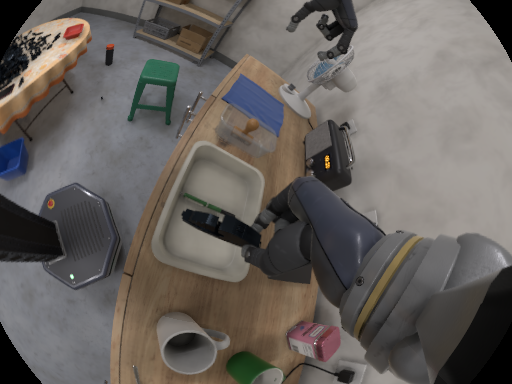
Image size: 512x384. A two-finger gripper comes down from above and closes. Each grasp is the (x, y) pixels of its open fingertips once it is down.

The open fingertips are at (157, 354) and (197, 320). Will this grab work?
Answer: Yes

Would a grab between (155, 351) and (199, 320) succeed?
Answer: Yes

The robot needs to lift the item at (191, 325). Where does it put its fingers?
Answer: [[157, 351], [209, 333]]

